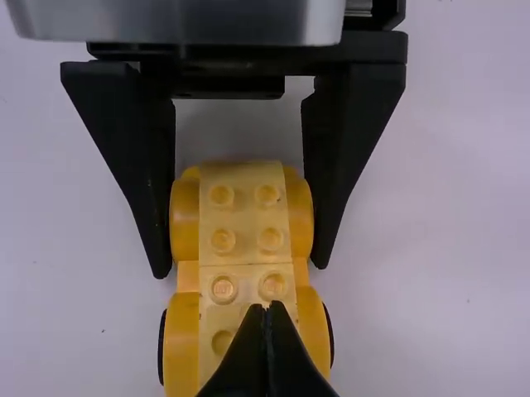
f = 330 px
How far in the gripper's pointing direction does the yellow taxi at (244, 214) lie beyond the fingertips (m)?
0.029 m.
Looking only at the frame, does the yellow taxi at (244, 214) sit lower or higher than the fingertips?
Higher.
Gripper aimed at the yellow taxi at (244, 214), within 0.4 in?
No.
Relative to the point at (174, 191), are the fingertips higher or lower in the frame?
Lower.
